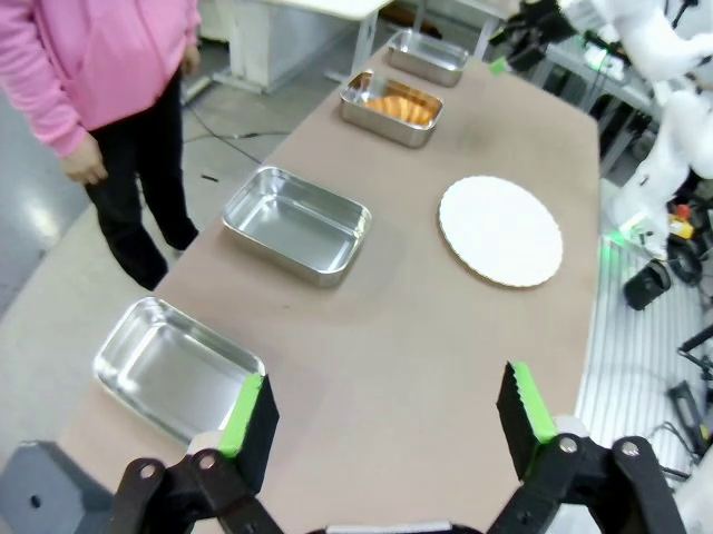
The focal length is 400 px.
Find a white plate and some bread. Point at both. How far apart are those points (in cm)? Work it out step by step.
White plate: pixel (501, 230), depth ≈ 64.0 cm
Bread: pixel (397, 106), depth ≈ 73.3 cm
Offset across the image ≈ 30.0 cm
Depth offset = 73.3 - 64.0 = 9.3 cm
Distance = √(offset across the image² + depth offset²) = √(30.0² + 9.3²) = 31.4 cm
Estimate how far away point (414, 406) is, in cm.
47.7
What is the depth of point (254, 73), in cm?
213.4
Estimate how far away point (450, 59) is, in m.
0.899
